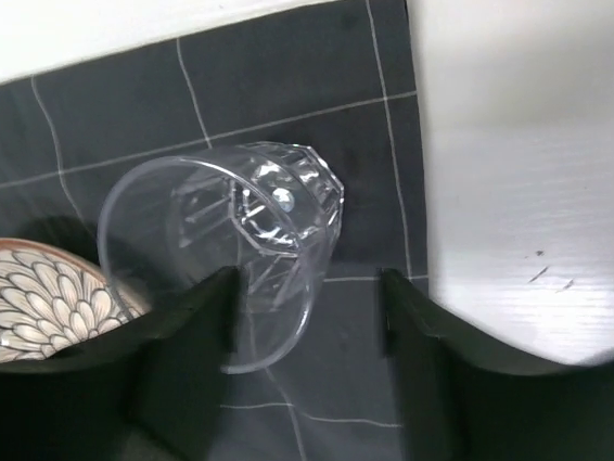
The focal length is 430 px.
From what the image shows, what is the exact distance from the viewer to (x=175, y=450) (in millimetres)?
93

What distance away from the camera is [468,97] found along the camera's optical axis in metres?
0.181

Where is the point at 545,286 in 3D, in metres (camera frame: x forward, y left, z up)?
(0.200, -0.115, -0.027)

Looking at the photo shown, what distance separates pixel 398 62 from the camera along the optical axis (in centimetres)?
18.4

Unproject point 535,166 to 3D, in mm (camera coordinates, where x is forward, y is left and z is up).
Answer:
(183, -101, 28)

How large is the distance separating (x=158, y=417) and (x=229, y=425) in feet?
0.765

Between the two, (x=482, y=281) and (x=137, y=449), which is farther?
(x=482, y=281)

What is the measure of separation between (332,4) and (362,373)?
0.631 feet

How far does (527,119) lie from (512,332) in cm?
10.7

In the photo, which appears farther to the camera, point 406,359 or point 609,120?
point 609,120

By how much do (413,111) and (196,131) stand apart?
11.2 centimetres

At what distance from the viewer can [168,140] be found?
0.760ft

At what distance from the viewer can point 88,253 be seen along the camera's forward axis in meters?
0.275

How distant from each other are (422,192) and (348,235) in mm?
44

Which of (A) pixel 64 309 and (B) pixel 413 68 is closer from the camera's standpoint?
(B) pixel 413 68

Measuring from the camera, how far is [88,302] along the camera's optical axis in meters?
0.289

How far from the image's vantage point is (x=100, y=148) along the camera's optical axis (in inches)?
9.69

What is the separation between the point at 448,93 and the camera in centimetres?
18.3

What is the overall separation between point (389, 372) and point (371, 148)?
0.413 ft

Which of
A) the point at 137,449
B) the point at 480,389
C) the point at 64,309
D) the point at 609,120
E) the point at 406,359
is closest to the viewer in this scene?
the point at 480,389

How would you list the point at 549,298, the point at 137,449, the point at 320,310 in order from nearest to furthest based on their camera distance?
1. the point at 137,449
2. the point at 549,298
3. the point at 320,310

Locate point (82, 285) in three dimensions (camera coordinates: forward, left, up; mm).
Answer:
(283, 146, -36)

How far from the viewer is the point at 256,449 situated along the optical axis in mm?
297
